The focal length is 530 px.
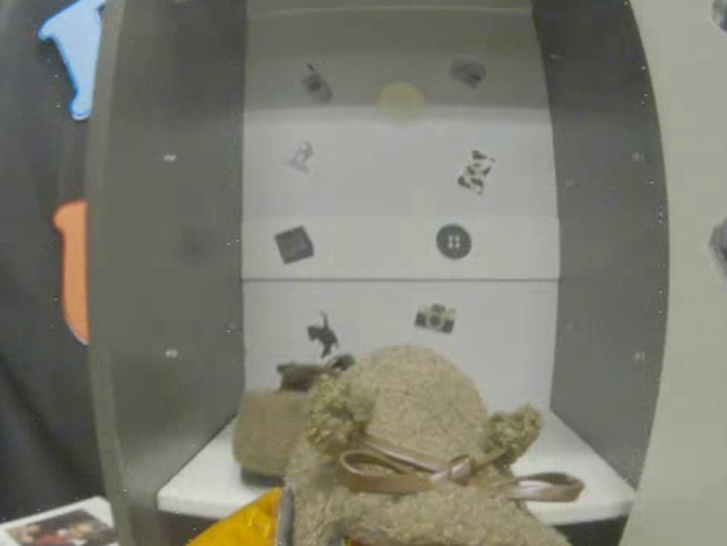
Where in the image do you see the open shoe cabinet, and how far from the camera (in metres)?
(379, 182), 0.570 metres

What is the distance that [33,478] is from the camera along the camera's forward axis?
0.807 metres

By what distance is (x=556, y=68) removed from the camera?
51.4cm

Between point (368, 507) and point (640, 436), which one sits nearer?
point (368, 507)

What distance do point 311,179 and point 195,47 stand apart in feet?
0.693

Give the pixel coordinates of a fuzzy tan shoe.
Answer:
(420, 459)

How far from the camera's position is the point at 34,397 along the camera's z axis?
0.809 meters

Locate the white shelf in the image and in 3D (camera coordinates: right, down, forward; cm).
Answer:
(201, 490), at (-11.1, 17.5, 33.2)

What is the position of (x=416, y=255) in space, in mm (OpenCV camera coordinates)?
(57, -22, 563)

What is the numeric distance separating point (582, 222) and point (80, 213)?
0.791 m

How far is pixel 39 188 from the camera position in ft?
2.749

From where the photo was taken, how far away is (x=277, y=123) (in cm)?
57.9

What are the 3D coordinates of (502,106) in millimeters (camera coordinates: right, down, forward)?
(162, -217, 564)

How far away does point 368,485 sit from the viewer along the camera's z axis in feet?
0.402

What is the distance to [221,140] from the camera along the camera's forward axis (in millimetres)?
501

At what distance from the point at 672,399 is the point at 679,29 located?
24.9 cm

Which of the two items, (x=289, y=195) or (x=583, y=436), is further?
(x=289, y=195)

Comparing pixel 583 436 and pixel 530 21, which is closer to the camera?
pixel 583 436

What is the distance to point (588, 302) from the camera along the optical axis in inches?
18.19

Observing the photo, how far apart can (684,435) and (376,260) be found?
378 millimetres
